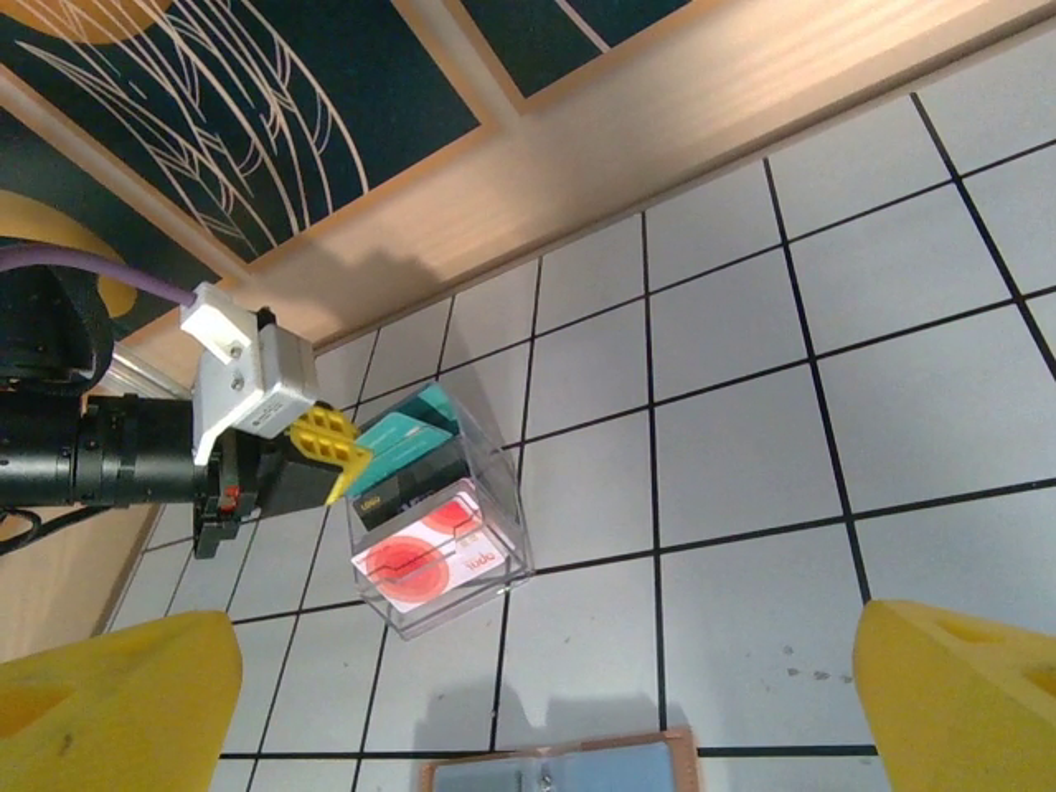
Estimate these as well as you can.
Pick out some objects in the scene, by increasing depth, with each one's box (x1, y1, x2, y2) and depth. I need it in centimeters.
- clear plastic box: [345, 398, 533, 640]; 40.2 cm
- red and white card: [351, 480, 508, 614]; 40.4 cm
- teal card: [348, 384, 459, 498]; 43.2 cm

